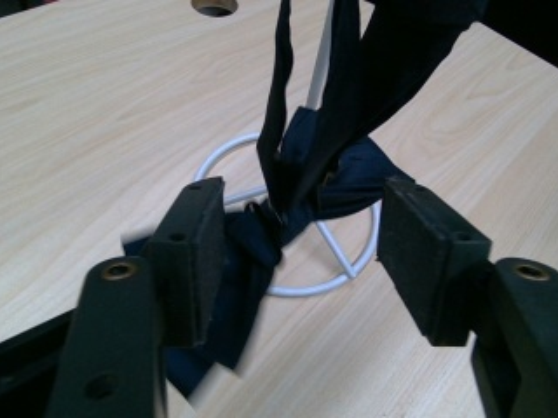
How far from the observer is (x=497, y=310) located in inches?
2.82

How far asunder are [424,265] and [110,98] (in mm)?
302

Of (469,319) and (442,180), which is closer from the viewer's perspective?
(469,319)

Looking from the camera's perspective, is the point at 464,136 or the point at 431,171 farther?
the point at 464,136

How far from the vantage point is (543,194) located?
0.319 metres

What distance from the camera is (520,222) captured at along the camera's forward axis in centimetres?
29.9

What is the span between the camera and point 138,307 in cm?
6.5

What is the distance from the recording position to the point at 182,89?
0.327 m

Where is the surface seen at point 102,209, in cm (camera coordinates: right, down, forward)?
(-11.9, 0.1, 25.5)

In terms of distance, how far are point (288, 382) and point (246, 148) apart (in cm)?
17.3

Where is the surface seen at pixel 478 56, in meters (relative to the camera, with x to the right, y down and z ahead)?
(0.221, -0.169, 0.416)

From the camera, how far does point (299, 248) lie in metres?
0.258

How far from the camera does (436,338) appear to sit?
85 mm

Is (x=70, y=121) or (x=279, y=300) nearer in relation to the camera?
(x=279, y=300)

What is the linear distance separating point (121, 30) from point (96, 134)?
0.134 meters

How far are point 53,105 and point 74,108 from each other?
17 millimetres

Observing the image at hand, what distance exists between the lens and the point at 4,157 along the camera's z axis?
26.7cm

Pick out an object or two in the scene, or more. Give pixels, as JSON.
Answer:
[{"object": "dark blue cloth", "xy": [346, 96]}]
